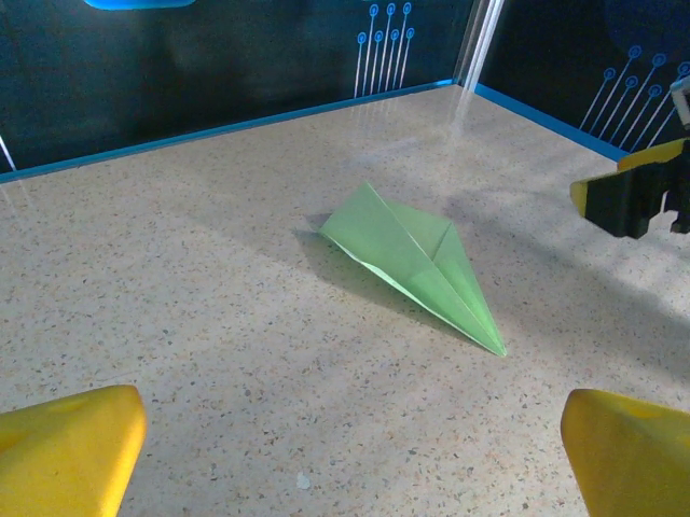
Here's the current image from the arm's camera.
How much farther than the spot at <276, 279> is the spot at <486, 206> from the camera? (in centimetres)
12.9 centimetres
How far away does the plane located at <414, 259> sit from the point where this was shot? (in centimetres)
37.3 centimetres
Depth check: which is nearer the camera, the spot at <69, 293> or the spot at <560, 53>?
the spot at <69, 293>
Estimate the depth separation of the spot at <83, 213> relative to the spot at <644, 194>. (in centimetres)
6.4 centimetres
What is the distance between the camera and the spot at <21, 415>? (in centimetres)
7.7 centimetres
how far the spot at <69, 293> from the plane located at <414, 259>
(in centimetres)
28.9 centimetres
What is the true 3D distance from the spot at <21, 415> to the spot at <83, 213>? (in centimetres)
39.4 centimetres
